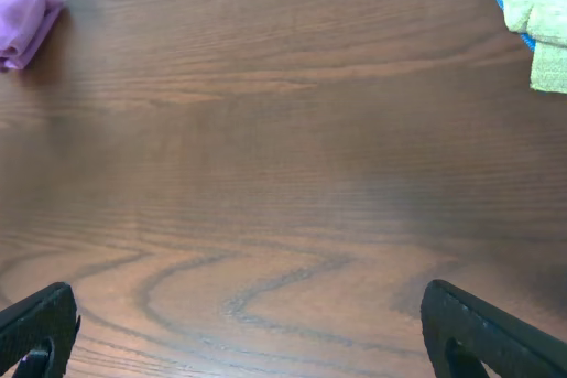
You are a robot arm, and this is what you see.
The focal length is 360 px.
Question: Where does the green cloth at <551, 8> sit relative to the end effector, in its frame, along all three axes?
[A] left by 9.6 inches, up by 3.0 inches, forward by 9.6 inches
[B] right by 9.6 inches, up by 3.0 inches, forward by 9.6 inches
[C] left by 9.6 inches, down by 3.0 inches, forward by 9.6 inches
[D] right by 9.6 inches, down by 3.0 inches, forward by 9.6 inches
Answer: [B]

